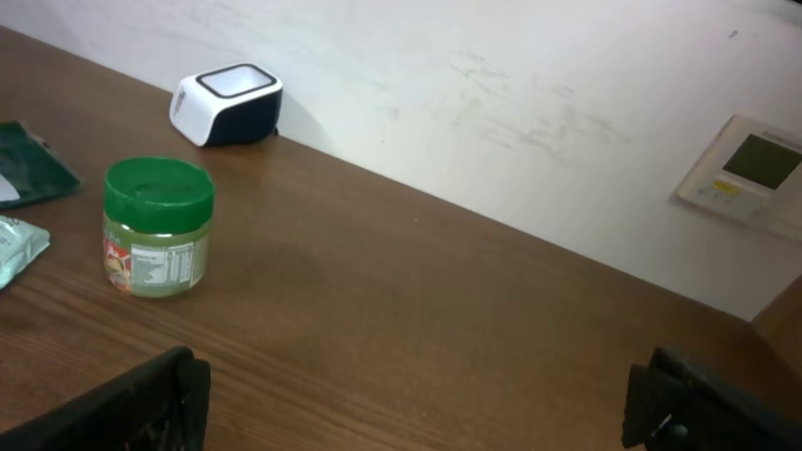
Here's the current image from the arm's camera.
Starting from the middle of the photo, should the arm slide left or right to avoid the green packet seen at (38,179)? Right
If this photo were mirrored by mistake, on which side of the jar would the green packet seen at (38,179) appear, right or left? Right
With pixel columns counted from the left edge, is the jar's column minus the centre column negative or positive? Negative
